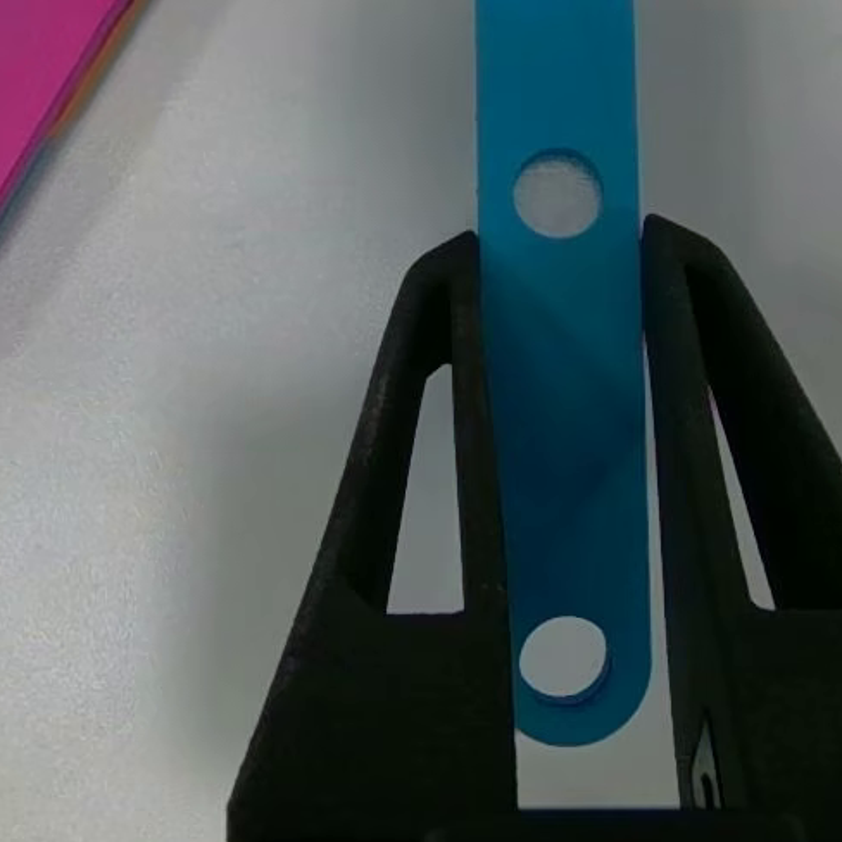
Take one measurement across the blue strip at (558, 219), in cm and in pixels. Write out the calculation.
Physical size: about 1.9 cm
Opposite edges: (476, 222), (642, 217)
Size in pixels = sqrt((642 - 476)^2 + (222 - 217)^2) = 166 px
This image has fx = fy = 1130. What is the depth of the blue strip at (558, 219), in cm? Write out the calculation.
Depth = focal length * physical size / size in pixels = 1130 * 1.9 / 166 = 12.9 cm
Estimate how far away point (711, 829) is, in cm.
6.4
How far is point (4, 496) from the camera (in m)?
0.139
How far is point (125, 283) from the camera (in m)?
0.142
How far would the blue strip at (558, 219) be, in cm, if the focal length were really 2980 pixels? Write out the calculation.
Depth = focal length * physical size / size in pixels = 2980 * 1.9 / 166 = 34.1 cm
